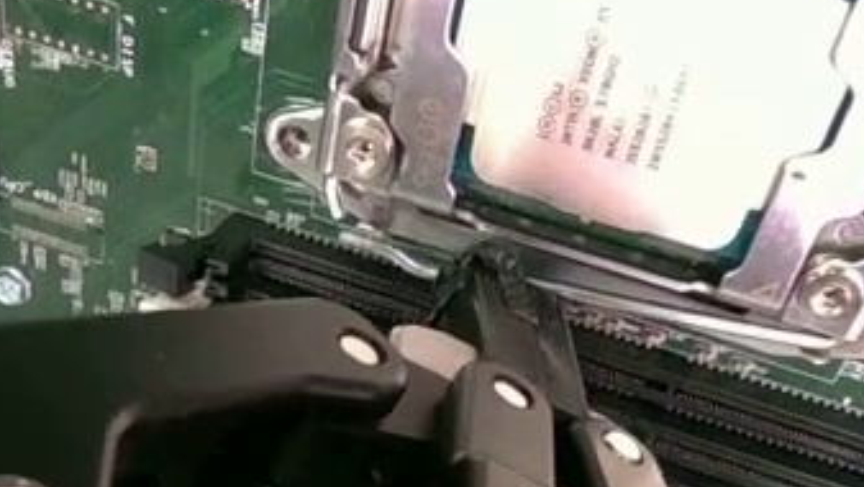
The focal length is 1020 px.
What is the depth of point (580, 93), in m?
0.134
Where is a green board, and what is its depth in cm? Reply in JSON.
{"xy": [103, 8], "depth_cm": 15.5}
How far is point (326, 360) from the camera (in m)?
0.108
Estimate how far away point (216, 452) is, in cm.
10.0
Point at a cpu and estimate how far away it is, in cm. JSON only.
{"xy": [662, 47], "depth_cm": 12.7}
